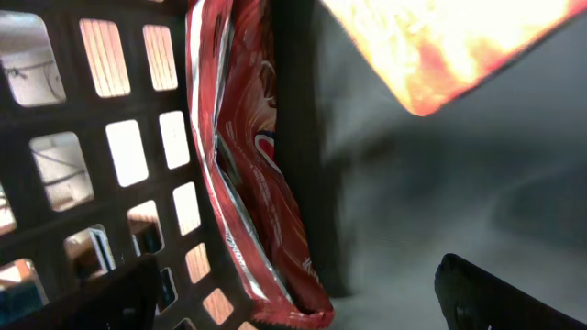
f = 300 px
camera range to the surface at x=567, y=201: 10 cm
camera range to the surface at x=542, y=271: 11 cm
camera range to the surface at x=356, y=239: 14 cm
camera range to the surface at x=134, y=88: 12 cm
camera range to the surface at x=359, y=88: 12 cm
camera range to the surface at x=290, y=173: 15 cm
